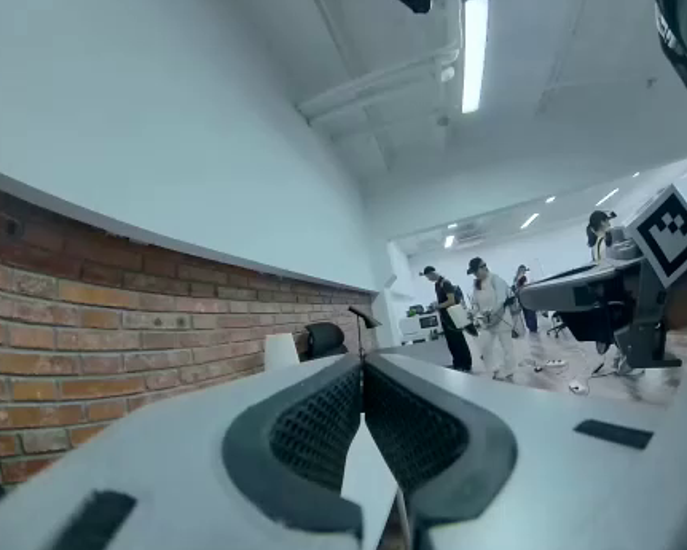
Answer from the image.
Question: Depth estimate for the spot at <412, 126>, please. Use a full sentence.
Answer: The depth of the spot at <412, 126> is 2.37 m.

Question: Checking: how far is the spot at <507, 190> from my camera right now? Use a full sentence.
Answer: Along the camera's viewing axis, the spot at <507, 190> is 2.63 m out.

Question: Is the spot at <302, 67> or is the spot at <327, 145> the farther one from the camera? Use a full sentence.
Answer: In terms of distance to the camera, between the spot at <302, 67> and the spot at <327, 145> the larger belongs to the spot at <327, 145>.

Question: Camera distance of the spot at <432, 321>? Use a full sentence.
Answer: The spot at <432, 321> appears at a camera distance of 3.48 m.

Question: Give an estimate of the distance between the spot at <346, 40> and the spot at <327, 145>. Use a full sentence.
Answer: Going straight from the spot at <346, 40> to the spot at <327, 145> covers 1.01 m.

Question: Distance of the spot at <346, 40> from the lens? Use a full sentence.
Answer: The spot at <346, 40> is at a depth of 1.42 m.

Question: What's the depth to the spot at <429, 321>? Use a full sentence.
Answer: The camera is separated from the spot at <429, 321> by 3.50 m.

